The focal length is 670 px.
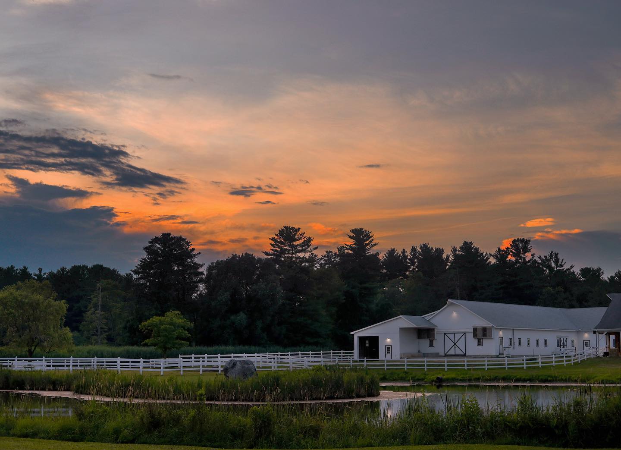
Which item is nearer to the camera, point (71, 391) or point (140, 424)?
point (140, 424)

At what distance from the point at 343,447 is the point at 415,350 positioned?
46283 mm

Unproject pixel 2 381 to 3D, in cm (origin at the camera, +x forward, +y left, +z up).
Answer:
(3741, 1723, -873)

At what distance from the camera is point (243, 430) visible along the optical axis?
57.7 ft

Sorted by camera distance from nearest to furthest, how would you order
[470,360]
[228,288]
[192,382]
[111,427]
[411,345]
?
1. [111,427]
2. [192,382]
3. [470,360]
4. [411,345]
5. [228,288]

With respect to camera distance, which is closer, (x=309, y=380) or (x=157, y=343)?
(x=309, y=380)

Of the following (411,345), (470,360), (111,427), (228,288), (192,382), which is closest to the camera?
(111,427)

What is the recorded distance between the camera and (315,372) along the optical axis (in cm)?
3288

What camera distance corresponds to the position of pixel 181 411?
60.0 feet

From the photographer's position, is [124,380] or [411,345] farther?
[411,345]

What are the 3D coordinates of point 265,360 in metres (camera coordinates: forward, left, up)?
(50.66, 3.41, -10.22)

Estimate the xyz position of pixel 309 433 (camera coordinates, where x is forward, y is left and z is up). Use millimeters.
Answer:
(18062, 17, -5635)

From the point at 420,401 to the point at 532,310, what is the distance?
46627 millimetres

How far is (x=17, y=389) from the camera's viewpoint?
37.0 meters

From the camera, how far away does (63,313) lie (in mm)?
55344

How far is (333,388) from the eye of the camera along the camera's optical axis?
105ft

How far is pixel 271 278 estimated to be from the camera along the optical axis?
79875 mm

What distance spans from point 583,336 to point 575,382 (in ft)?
118

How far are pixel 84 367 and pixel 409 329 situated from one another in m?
29.9

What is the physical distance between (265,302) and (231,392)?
47.6 m

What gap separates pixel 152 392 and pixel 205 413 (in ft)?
36.6

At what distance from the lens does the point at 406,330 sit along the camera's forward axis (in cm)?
6153

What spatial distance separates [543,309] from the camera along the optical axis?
72.5 metres
